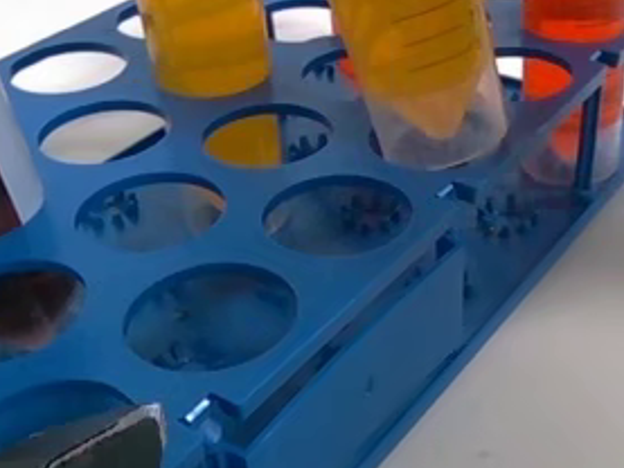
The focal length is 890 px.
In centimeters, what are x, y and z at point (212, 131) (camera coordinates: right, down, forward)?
(-2.2, -2.2, 20.6)

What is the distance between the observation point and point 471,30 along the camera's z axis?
6.85 inches

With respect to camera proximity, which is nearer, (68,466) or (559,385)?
(68,466)

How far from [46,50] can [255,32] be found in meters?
0.06

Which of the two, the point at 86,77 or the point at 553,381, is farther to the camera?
the point at 86,77

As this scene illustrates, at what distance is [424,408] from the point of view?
0.611 feet

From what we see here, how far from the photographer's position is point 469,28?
173 mm

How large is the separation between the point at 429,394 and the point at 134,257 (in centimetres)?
6.7

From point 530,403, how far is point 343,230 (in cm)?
5.5

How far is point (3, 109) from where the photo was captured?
17.0 centimetres

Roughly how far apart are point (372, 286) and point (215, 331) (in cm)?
2.8

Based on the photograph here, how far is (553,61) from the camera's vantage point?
223mm

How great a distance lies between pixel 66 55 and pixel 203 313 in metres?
0.12

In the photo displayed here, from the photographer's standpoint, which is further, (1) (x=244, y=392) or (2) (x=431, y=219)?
(2) (x=431, y=219)

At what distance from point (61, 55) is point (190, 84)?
0.05 metres

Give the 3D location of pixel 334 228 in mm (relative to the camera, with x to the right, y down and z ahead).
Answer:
(5, -1, 179)

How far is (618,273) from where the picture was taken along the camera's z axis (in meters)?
0.22

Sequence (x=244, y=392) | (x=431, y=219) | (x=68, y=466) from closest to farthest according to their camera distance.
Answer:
(x=68, y=466) < (x=244, y=392) < (x=431, y=219)

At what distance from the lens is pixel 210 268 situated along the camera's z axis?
6.32 inches

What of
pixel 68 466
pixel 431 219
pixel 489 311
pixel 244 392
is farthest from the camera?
pixel 489 311

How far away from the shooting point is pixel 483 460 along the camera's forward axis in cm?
17.5

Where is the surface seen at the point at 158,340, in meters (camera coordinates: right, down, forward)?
(-0.026, 0.018, 0.152)

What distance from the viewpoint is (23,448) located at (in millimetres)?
81
